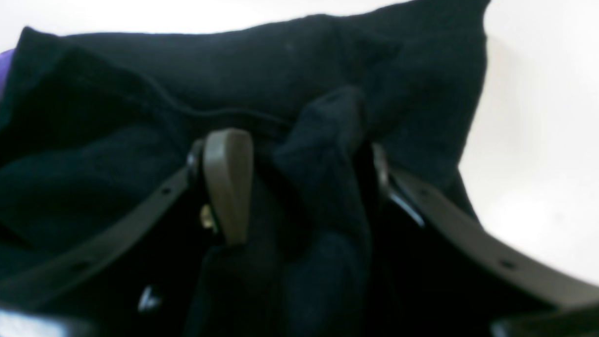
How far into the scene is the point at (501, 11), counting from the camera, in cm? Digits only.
12.7
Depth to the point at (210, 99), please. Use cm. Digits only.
12.0
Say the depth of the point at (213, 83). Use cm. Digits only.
12.1
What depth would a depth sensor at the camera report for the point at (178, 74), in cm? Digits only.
12.4
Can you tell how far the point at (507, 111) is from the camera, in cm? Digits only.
11.8
